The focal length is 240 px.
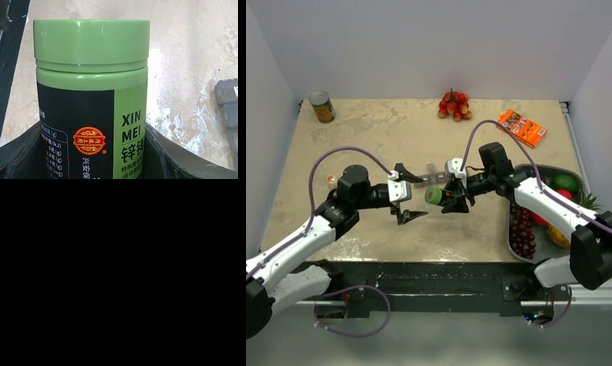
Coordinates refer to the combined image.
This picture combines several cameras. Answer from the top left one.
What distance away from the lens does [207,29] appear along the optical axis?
0.345m

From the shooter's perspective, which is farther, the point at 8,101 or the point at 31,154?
the point at 8,101

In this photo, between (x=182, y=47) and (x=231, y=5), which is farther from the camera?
(x=231, y=5)

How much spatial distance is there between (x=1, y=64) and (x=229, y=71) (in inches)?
12.12

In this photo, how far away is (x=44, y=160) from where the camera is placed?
4.37 inches

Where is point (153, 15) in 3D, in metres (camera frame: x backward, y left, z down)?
(-0.352, -0.050, -0.106)

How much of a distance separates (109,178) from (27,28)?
0.999 feet

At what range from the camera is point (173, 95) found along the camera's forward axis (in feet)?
1.024

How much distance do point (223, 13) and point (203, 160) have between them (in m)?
0.319

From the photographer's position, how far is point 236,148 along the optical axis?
273 mm

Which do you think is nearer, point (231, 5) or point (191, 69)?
point (191, 69)

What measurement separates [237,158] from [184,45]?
15.5 centimetres

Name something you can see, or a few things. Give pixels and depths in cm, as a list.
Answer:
- green bottle (90, 128): 9.0 cm

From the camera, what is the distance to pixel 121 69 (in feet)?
0.288

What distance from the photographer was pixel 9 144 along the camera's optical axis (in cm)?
9.5

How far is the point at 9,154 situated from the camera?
8.4 centimetres

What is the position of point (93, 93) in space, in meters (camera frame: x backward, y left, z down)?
(-0.086, 0.009, 0.002)

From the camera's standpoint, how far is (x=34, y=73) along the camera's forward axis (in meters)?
0.319
